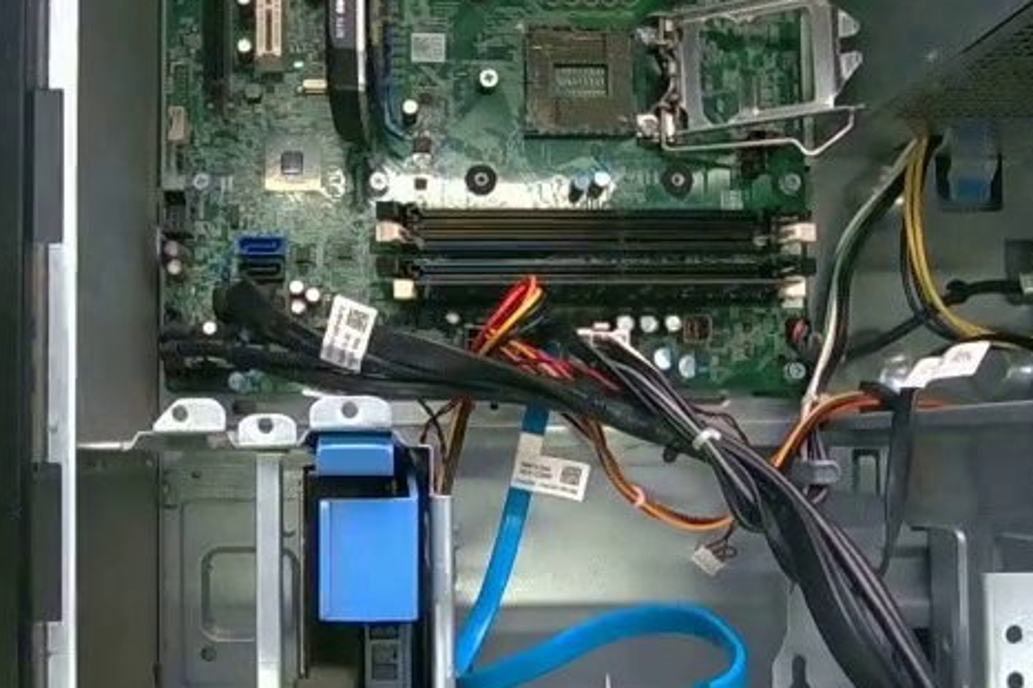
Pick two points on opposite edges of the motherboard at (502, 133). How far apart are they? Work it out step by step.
Actual span ≈ 23.9 cm
Opposite edges: (163, 127), (804, 139)
Apparent span = sqrt((804 - 163)^2 + (139 - 127)^2) = 641 px
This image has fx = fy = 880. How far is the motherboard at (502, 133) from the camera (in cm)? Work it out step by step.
Distance from the camera = focal length * actual span / apparent span = 880 * 23.9 / 641 = 32.8 cm
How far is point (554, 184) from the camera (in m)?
0.33
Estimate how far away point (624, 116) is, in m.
0.33
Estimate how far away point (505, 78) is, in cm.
33.5
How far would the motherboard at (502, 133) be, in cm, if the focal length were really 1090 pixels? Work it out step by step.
Distance from the camera = focal length * actual span / apparent span = 1090 * 23.9 / 641 = 40.6 cm
